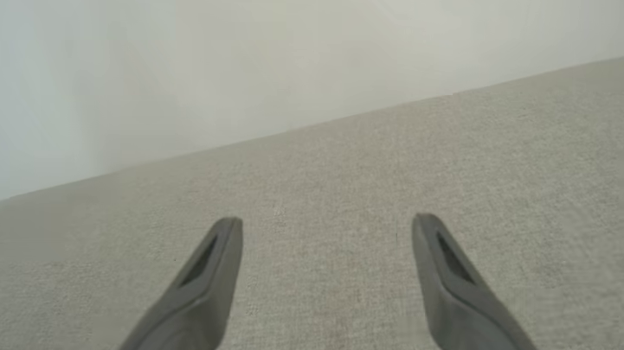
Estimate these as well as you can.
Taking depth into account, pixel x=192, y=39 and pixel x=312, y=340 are 0.496 metres apart.
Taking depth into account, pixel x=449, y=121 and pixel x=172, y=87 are 0.415 metres apart.
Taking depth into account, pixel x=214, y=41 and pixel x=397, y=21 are 0.239 metres apart.
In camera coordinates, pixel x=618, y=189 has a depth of 0.222 metres.
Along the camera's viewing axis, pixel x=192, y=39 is 0.589 metres out.
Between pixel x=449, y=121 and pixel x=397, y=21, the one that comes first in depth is pixel x=449, y=121.
